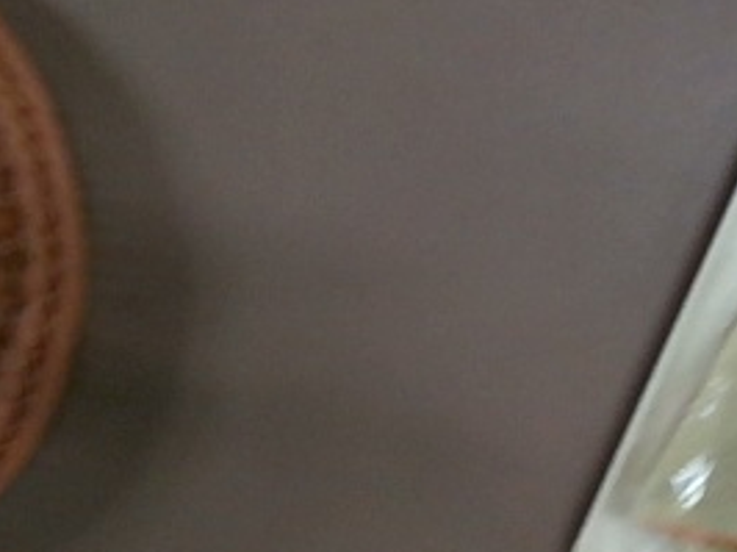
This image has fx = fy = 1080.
The camera sees pixel (497, 411) at a depth of 48.2 cm.
From the lens, pixel (688, 237) is about 46.6 cm away.
Between pixel (436, 292) and pixel (627, 176), the distance is 10.0 cm.
From the lens, pixel (627, 176) is about 46.7 cm away.
Pixel (688, 237) and pixel (411, 195) sit about 12.5 cm from each other.
